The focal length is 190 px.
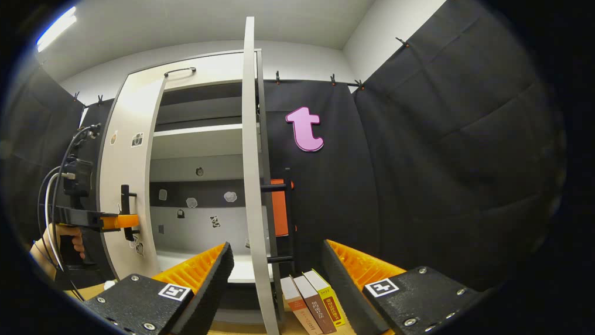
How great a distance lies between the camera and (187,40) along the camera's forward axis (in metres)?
1.276

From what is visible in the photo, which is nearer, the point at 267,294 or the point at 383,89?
the point at 267,294

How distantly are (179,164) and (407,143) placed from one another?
3.034 feet

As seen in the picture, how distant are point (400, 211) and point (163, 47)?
2.599 meters

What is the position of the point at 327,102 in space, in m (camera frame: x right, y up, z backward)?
(0.167, 0.394, -0.945)

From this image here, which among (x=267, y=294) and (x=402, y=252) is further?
(x=402, y=252)

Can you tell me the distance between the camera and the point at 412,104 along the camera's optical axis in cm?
64.7

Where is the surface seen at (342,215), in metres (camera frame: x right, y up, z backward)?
(0.203, -0.241, -0.785)

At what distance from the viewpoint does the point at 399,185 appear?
0.734 meters

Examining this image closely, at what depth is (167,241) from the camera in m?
0.533

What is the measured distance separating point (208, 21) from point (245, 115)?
1.924 meters

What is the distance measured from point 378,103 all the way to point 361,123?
0.515ft

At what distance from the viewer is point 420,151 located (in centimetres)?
63.2

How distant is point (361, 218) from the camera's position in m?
0.790

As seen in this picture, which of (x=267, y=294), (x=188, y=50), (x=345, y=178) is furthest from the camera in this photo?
(x=188, y=50)

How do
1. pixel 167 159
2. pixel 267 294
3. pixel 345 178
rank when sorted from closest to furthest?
pixel 267 294 < pixel 167 159 < pixel 345 178

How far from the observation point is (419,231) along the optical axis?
1.963 feet

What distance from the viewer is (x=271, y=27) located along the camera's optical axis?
1.342 meters

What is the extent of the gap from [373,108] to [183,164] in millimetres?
947

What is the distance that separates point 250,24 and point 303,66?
4.965 ft

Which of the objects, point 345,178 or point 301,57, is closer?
point 345,178

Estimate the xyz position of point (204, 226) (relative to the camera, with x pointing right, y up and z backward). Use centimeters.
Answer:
(-32.5, -24.9, -58.3)

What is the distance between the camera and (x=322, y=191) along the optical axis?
31.89 inches
